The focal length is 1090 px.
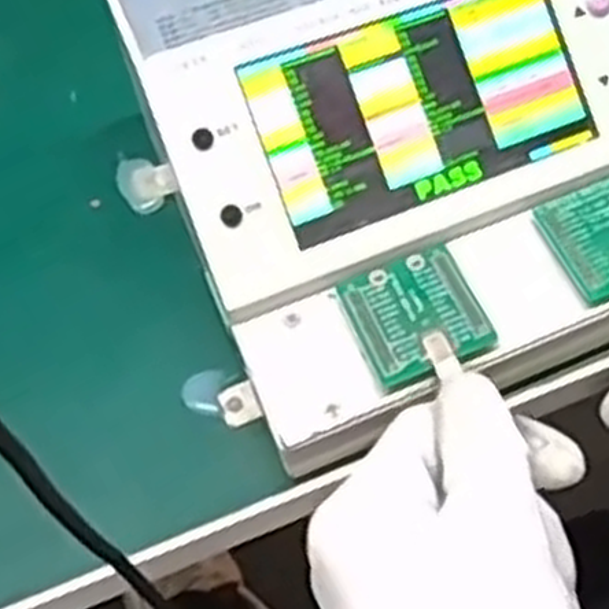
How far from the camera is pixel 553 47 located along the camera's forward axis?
1.194 ft

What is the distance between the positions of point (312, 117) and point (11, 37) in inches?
6.82

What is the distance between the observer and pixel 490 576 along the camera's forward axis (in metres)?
0.290

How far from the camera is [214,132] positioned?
348 mm

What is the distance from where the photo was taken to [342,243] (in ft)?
1.169

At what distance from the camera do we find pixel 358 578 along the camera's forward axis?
0.302 meters

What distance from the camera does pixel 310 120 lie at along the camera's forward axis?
1.161ft

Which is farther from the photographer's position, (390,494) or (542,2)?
(542,2)

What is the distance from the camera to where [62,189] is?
423 mm

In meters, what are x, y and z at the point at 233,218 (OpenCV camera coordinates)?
(-0.022, -0.028, 0.350)

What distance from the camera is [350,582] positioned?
30.2 centimetres

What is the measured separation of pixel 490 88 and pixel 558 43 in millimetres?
30

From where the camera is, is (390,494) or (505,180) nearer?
(390,494)

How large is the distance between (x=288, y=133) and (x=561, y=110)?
9.5 centimetres

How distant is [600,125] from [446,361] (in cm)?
10.2

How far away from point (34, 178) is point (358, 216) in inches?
5.49

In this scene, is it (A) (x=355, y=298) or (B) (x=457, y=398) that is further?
(A) (x=355, y=298)

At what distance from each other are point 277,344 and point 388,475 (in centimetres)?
6.0

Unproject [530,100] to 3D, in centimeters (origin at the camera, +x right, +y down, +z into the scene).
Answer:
(7.8, -7.0, 36.5)

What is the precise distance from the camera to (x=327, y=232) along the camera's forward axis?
356mm

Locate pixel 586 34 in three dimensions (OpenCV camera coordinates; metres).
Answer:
(0.097, -0.093, 0.363)
